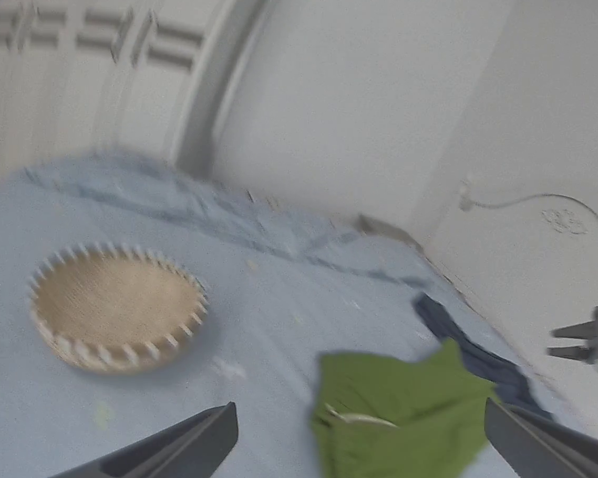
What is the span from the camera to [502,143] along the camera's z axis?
4.049 ft

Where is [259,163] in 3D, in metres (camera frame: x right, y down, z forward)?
(-0.272, -0.506, 1.842)

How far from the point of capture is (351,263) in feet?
3.19

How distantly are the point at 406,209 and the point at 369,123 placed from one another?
725 millimetres

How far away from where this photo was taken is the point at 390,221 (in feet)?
6.82

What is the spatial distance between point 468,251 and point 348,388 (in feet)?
3.88

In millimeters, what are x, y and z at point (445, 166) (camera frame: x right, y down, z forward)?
(1017, -549, 1746)

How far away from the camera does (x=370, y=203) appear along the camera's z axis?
78.78 inches

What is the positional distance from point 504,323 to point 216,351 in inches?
44.39

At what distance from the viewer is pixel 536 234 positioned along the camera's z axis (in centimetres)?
88.3

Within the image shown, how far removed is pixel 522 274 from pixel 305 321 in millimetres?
973

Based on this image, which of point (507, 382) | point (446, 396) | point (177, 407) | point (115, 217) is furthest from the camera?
point (115, 217)

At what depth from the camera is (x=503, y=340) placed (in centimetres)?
82.5

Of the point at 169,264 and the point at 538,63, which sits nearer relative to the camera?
the point at 169,264

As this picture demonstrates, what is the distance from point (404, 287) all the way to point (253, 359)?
2.378 ft

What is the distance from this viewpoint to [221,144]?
1779 mm

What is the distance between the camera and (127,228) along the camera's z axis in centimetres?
70.7

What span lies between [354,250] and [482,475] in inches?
32.00

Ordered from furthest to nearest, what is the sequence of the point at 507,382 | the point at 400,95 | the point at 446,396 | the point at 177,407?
the point at 400,95 > the point at 507,382 > the point at 446,396 > the point at 177,407

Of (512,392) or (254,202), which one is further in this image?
(254,202)

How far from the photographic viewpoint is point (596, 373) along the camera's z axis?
1.558 feet

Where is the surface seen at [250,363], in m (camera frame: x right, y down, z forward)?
(-0.088, 0.207, 0.438)

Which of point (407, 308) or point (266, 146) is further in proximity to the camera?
point (266, 146)
